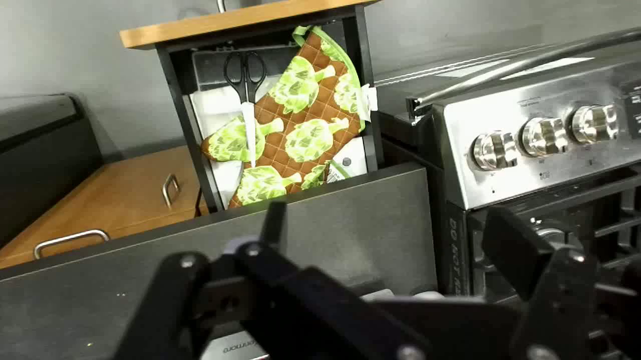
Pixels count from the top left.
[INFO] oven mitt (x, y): (287, 118)
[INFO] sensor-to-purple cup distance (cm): not in the image
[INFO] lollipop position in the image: no lollipop in view
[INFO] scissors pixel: (245, 91)
